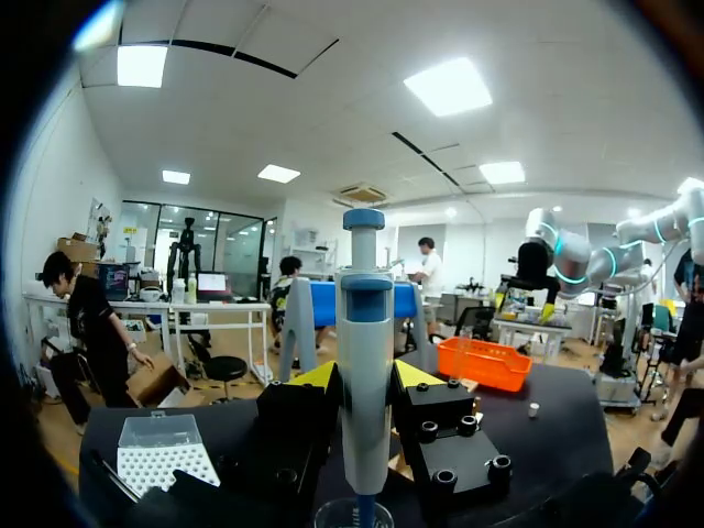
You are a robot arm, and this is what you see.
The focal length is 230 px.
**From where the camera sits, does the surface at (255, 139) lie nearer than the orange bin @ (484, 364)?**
No.

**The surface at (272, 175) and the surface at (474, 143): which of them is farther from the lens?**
The surface at (272, 175).

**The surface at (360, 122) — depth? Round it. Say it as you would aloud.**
Two hundred twelve centimetres.

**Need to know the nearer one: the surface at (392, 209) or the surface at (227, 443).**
The surface at (227, 443).

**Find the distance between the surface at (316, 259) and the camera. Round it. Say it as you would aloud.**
Five hundred sixteen centimetres.

